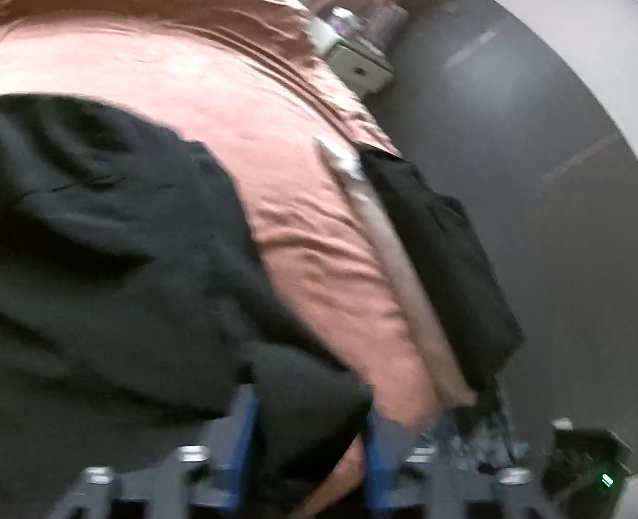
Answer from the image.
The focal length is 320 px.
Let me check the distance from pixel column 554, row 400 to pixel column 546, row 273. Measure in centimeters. 55.9 cm
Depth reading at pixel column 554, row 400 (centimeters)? 103.2 cm
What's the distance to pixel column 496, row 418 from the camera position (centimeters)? 119.2 cm
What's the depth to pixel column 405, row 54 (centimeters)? 138.2 cm
